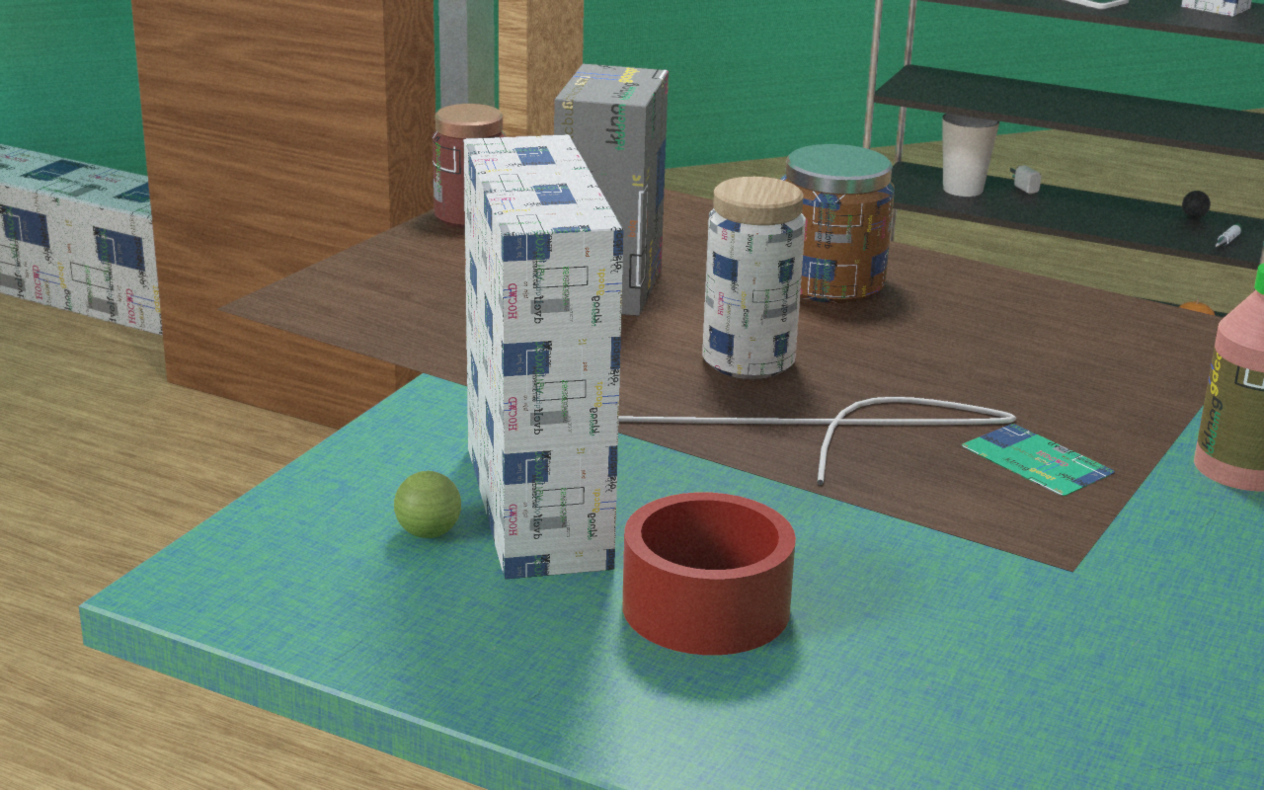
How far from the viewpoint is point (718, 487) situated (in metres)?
1.152

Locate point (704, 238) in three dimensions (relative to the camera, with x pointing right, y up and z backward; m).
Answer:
(0.061, 0.132, -1.542)

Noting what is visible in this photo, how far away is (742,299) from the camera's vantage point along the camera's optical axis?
4.146ft

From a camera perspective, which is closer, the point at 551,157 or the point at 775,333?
the point at 551,157

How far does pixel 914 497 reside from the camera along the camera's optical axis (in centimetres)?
114.6

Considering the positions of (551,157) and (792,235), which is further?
(792,235)

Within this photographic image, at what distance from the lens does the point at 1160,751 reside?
91.6 centimetres

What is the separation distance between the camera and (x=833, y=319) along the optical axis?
139.5cm

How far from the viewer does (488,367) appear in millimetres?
1053

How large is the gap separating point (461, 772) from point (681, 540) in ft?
0.656

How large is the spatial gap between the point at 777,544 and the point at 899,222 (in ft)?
10.011

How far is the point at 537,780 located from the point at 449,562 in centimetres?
19.5

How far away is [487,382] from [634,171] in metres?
0.330

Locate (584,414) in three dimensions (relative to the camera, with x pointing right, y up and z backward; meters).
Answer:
(-0.026, -0.011, -1.010)

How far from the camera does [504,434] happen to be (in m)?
1.005

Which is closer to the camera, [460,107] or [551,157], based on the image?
[551,157]

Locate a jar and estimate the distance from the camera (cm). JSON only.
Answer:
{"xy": [842, 220], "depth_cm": 138.7}

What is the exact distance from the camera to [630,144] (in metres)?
1.332
